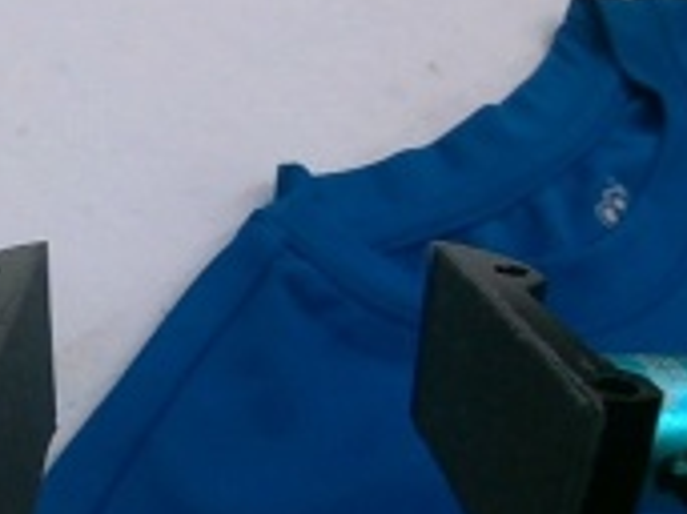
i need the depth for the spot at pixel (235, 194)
That's 0.18 m.
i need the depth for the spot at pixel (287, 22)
That's 0.23 m.
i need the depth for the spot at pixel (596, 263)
That's 0.20 m.
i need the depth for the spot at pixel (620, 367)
That's 0.09 m.
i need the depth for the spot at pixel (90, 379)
That's 0.14 m.
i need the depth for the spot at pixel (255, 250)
That's 0.16 m.
